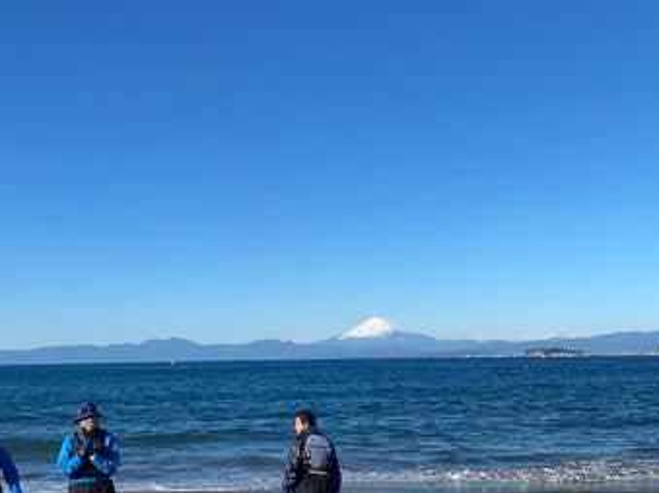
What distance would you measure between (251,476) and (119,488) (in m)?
3.80

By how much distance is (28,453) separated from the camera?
24330mm

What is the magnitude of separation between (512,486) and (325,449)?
10591 millimetres

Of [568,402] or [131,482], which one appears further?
[568,402]

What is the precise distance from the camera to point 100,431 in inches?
318

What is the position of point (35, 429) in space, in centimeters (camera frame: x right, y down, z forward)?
(-1421, 898, 3194)

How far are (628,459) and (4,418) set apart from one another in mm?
33630

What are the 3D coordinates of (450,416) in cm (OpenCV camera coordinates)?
(660, 941, 3605)

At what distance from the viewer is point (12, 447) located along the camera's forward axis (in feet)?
83.2

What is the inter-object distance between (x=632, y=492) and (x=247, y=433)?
17015 mm

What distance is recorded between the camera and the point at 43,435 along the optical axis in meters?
29.2

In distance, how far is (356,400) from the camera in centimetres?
4976

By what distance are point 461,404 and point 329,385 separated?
104ft

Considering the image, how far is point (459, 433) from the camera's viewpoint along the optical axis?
28323mm

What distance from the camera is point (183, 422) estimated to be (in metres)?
34.7

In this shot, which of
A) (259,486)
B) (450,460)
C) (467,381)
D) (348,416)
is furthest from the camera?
(467,381)

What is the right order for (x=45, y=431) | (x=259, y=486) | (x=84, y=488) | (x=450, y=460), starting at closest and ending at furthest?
(x=84, y=488) < (x=259, y=486) < (x=450, y=460) < (x=45, y=431)

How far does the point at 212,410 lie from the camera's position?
4219 centimetres

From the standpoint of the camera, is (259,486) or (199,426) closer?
(259,486)

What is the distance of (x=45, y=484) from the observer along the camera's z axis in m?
18.6

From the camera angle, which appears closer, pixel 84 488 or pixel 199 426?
pixel 84 488

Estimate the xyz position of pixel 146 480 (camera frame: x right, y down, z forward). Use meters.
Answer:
(-5.36, 6.91, 19.18)

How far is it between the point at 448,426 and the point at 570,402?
15.9 m
